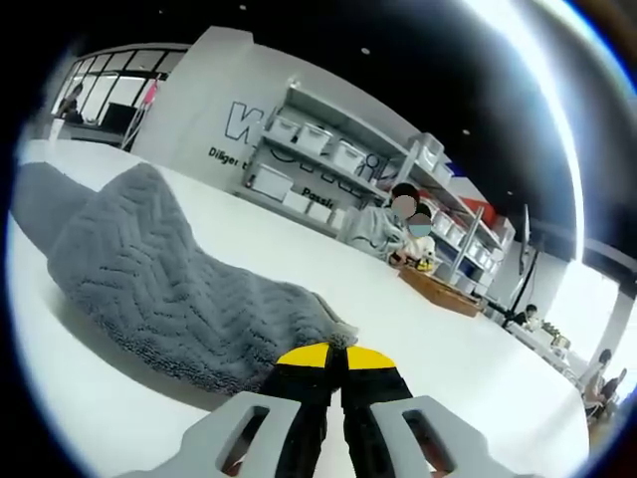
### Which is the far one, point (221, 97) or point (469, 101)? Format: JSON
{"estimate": "point (221, 97)"}

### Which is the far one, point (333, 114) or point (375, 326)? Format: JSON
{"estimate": "point (333, 114)"}

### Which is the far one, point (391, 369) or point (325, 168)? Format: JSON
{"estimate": "point (325, 168)"}

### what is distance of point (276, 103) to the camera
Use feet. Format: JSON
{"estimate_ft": 6.8}

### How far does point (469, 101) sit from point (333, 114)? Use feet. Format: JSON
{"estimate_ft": 5.3}

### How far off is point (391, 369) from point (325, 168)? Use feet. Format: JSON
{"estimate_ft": 8.5}

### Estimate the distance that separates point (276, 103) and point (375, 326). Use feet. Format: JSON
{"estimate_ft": 8.9}

